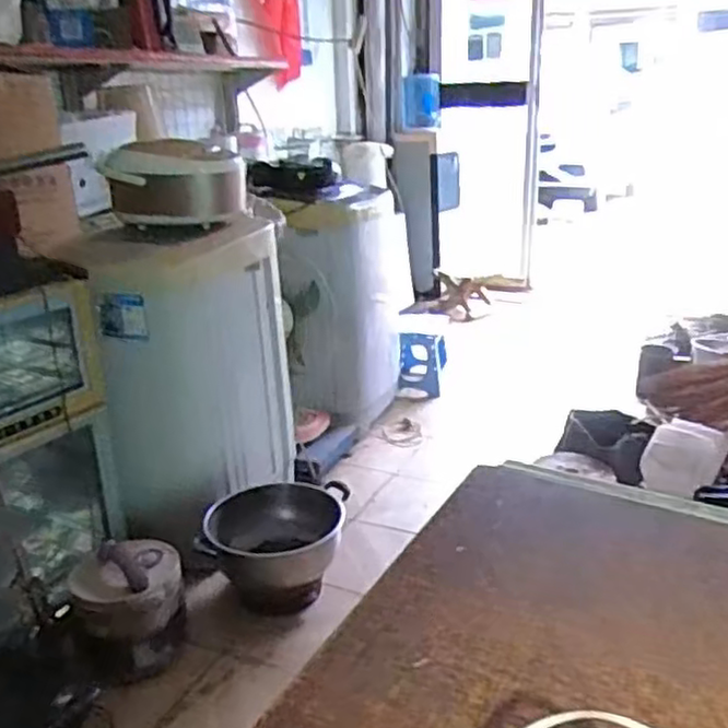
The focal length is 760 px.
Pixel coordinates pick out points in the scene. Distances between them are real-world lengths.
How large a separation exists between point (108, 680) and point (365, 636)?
1.132m

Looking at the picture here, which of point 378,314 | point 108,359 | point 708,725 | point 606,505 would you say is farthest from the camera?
point 378,314

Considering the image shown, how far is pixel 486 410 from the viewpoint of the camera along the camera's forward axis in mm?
2860

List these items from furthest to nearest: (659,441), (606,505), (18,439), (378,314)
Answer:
(378,314) > (659,441) > (18,439) > (606,505)

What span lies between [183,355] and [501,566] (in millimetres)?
1283

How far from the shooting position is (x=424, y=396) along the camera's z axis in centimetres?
295.4

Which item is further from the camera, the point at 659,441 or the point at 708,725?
the point at 659,441

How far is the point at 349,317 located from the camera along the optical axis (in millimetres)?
2367

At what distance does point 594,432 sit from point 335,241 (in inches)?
37.24

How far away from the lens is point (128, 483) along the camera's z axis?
169.1 cm

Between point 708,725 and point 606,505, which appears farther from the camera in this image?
point 606,505

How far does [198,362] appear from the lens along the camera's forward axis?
1.763 m

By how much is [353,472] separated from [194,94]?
1453mm

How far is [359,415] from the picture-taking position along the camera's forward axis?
2507 millimetres

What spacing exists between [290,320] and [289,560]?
78.4 centimetres

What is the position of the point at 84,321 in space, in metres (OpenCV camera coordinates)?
(-0.577, -0.087, 1.572)

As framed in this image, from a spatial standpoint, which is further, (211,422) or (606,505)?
(211,422)

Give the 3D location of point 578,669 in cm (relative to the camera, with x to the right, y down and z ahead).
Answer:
(13.7, 19.4, 48.4)

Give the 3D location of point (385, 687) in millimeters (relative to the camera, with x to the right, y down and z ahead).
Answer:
(13, 198, 467)

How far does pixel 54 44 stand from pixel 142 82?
1.106 ft

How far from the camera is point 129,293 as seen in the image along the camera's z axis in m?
1.637

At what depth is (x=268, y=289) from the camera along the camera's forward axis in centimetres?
191.7

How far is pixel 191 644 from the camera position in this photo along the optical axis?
1601 millimetres
